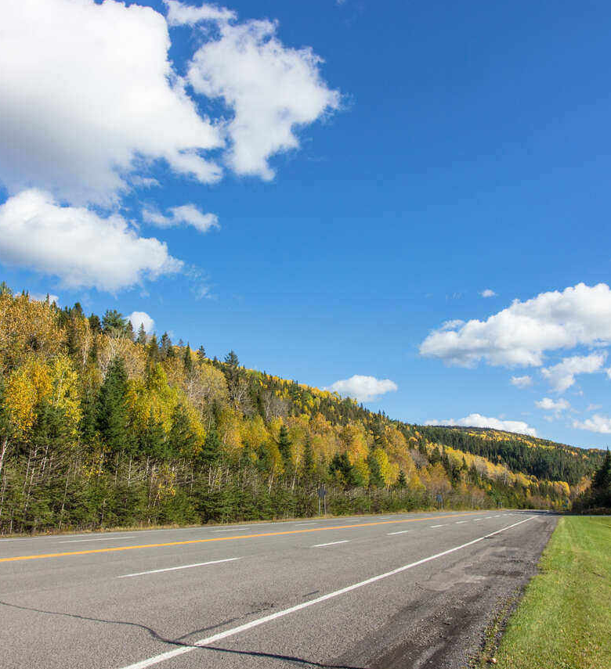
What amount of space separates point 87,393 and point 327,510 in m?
31.5

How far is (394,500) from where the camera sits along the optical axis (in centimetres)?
7036

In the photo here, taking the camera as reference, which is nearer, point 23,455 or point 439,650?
point 439,650

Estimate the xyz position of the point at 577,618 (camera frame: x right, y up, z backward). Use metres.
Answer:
(4.45, -4.66, -6.93)

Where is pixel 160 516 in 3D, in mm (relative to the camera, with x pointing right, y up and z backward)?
(-9982, -12666, -30494)

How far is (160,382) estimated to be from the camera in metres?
42.7

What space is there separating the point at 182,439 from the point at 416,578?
34116 mm

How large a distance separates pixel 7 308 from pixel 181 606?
43.3m

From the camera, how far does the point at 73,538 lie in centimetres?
1824

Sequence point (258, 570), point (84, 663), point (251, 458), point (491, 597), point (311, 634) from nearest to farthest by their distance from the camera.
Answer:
1. point (84, 663)
2. point (311, 634)
3. point (491, 597)
4. point (258, 570)
5. point (251, 458)

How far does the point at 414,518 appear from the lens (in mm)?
40193

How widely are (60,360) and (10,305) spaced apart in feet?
38.7

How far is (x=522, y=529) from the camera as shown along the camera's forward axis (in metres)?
28.5

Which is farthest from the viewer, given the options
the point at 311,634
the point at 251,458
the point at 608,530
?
the point at 251,458

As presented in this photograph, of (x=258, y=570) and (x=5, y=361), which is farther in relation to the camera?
(x=5, y=361)

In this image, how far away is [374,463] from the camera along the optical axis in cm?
7804

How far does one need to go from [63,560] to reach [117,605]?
18.6 feet

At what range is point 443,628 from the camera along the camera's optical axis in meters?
6.34

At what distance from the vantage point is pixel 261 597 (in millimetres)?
7558

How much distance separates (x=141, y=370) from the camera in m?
52.4

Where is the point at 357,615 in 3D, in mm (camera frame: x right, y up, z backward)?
(818, -4400, -6735)

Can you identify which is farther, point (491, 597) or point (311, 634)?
point (491, 597)

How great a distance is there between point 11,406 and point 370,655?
28518 mm
